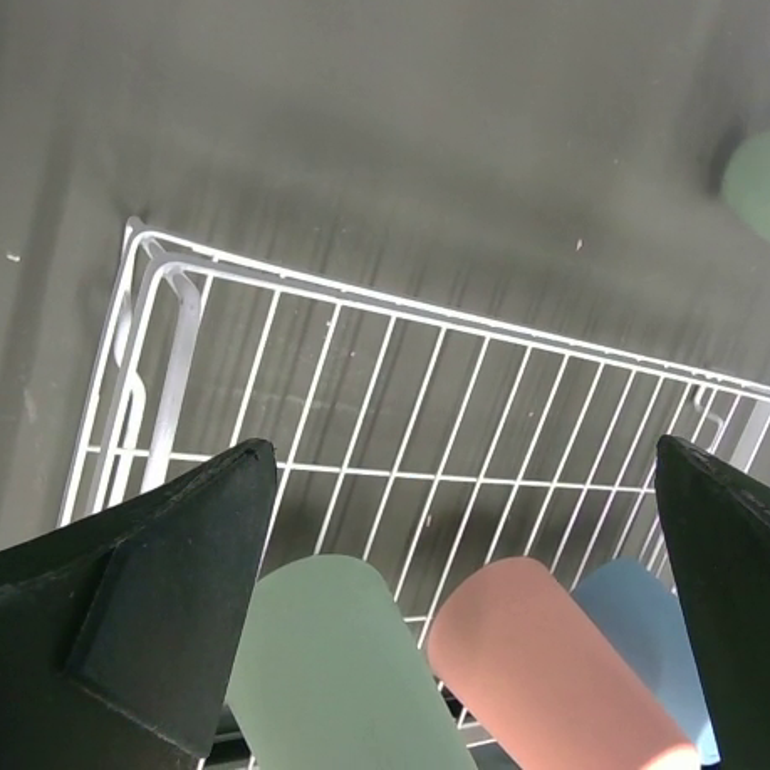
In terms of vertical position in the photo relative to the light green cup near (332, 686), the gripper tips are further up.
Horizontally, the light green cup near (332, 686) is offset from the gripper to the left.
